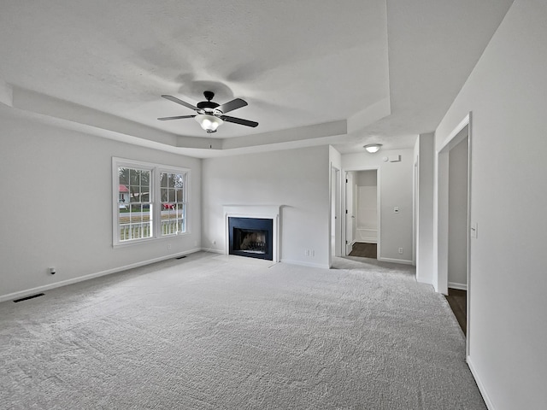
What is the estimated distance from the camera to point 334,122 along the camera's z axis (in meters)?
4.36

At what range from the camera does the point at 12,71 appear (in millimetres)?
2609

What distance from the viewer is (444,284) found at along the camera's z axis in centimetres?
369

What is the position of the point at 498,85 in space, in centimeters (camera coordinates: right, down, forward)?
(145, -77, 160)

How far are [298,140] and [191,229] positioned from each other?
3.63 m

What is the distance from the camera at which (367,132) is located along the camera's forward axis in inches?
163

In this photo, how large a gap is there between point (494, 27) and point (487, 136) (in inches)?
26.6

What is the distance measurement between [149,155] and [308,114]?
351cm

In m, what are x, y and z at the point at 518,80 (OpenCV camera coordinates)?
(1.32, -0.67, 1.35)

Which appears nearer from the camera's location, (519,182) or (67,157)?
(519,182)

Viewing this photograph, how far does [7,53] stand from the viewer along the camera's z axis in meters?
2.30

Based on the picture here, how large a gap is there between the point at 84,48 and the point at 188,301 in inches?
118

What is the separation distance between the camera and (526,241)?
1272 mm

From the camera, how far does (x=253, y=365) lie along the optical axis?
6.89 ft

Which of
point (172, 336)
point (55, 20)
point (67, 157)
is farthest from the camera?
point (67, 157)

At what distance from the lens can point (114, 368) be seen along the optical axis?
206 centimetres

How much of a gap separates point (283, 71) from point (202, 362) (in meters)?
2.89

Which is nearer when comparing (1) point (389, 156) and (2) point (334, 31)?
(2) point (334, 31)

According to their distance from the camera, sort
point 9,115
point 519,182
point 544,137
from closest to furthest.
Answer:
1. point 544,137
2. point 519,182
3. point 9,115

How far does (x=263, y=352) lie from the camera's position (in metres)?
2.27

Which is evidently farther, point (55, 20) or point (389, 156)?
point (389, 156)

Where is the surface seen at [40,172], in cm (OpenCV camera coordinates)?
(-348, -48, 373)

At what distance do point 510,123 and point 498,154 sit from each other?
0.23 metres
